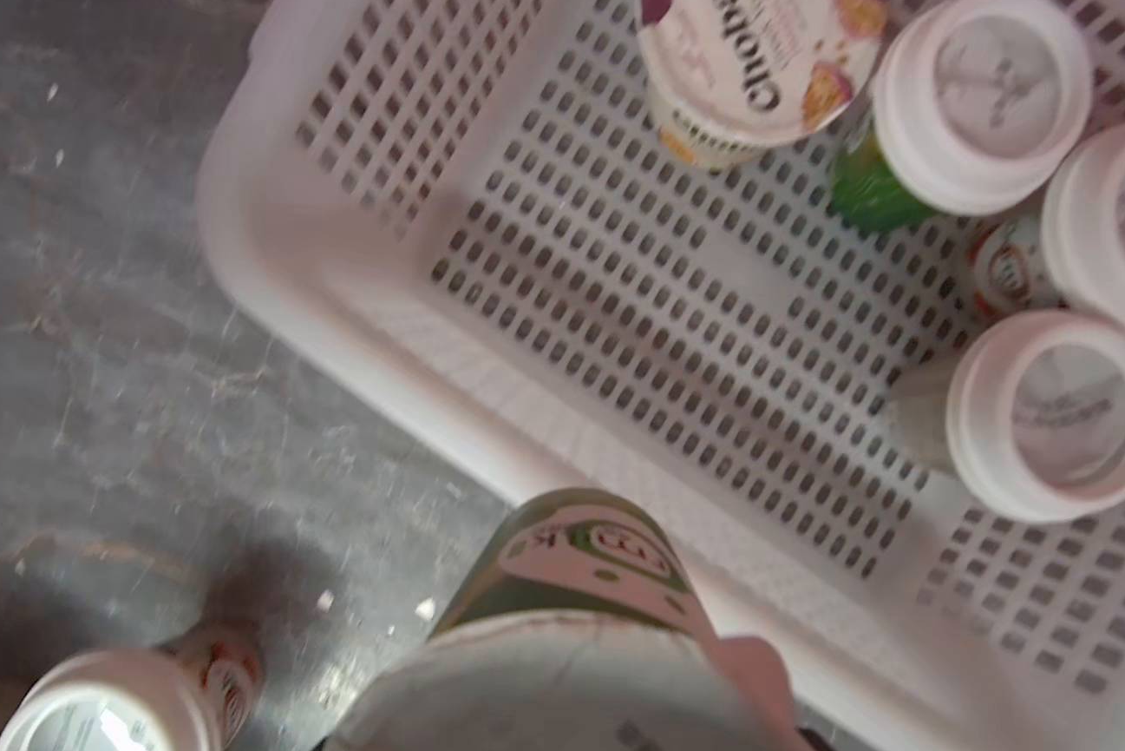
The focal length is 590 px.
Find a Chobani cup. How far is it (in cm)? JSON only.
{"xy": [757, 33], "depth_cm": 22.6}
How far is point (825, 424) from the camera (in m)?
0.284
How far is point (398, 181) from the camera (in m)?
0.243
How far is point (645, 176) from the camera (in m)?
0.280
